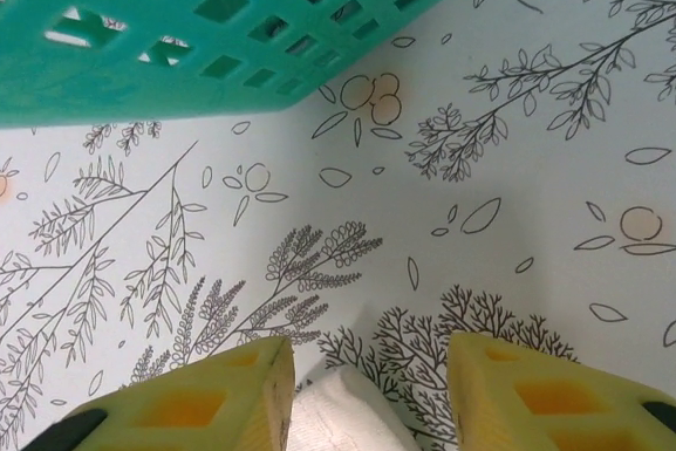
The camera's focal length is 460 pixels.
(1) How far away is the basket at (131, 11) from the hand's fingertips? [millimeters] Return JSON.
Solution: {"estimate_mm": 74}
